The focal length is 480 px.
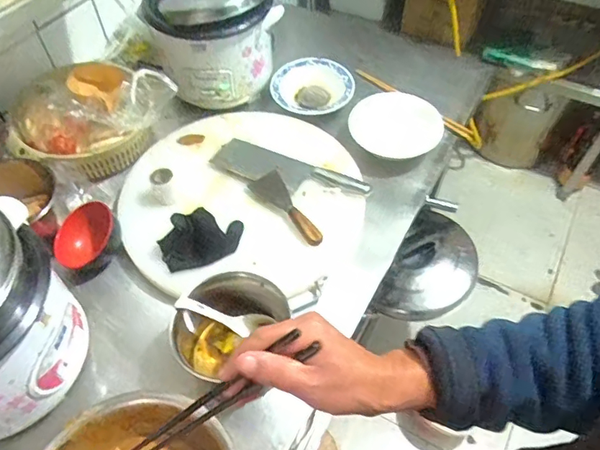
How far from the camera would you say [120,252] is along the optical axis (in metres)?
0.781

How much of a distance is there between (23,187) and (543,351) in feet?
2.443

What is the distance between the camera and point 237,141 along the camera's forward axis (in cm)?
91.4

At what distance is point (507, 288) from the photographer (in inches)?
66.40

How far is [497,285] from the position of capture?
168.7 centimetres

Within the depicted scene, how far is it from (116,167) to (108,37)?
37.0 centimetres

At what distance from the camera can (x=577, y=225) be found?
1.823 meters

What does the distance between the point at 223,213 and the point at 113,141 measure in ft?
0.751

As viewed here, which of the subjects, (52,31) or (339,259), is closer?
(339,259)

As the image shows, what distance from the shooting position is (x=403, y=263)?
1.153 m

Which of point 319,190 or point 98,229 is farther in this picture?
point 319,190

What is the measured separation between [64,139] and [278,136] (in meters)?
0.370

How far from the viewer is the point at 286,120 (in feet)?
3.122

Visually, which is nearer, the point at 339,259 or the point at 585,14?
the point at 339,259

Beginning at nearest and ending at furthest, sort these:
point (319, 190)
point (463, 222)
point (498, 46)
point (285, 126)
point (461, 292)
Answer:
point (319, 190)
point (285, 126)
point (461, 292)
point (498, 46)
point (463, 222)

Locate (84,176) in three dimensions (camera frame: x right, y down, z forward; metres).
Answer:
(-0.385, -0.087, 0.865)

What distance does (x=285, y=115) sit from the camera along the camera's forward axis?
0.958 m

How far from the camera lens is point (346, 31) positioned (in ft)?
3.758

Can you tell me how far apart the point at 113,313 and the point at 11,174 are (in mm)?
266

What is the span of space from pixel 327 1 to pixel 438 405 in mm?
1499

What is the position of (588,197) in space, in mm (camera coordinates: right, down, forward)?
(1107, -106, 1860)

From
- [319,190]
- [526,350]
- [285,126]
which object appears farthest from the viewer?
[285,126]

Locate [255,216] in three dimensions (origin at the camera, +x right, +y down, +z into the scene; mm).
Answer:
(-76, -14, 833)
